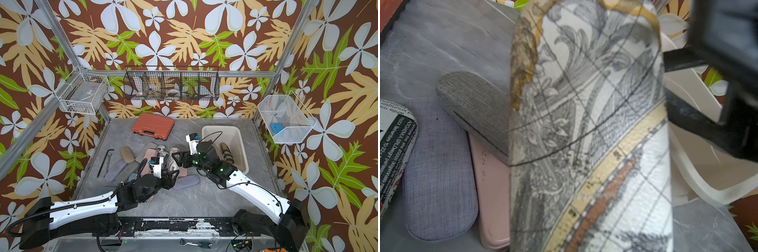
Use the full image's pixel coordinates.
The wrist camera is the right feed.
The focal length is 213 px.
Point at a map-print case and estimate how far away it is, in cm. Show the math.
Location: (589, 147)
Edges: (509, 154), (669, 152)
Size in the image = sqrt((669 - 509)^2 + (154 - 152)^2) = 160 px
Actual size: about 5.6 cm
Distance = focal length * actual size / size in the image = 213 * 5.6 / 160 = 7.5 cm
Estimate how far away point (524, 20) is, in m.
0.079
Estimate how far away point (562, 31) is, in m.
0.075
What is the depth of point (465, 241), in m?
0.226
